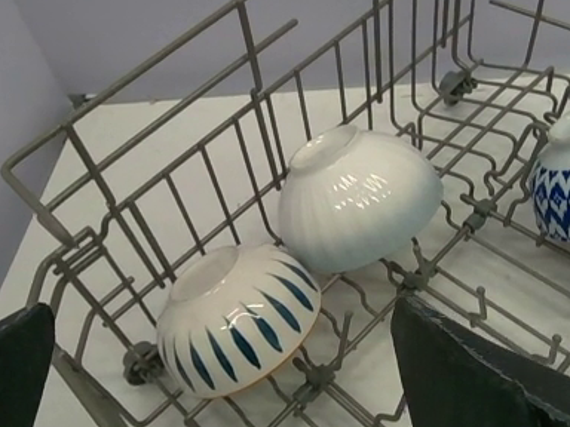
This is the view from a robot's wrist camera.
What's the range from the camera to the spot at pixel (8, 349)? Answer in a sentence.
The camera depth at the spot at pixel (8, 349) is 11.7 centimeters.
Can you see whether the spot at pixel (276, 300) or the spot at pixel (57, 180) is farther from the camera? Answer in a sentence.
Depth comparison of the spot at pixel (276, 300) and the spot at pixel (57, 180): the farther is the spot at pixel (57, 180).
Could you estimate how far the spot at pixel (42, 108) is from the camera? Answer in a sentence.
The z-distance from the camera to the spot at pixel (42, 108) is 65.2 centimeters.
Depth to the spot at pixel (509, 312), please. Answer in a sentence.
From the look of it, the spot at pixel (509, 312) is 42.0 centimeters from the camera.
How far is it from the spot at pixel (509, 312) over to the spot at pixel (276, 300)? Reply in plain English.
Straight-line distance, the spot at pixel (509, 312) to the spot at pixel (276, 300): 18.8 centimeters.
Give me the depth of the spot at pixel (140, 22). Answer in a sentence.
From where the picture was taken, the spot at pixel (140, 22) is about 61.4 centimeters away.
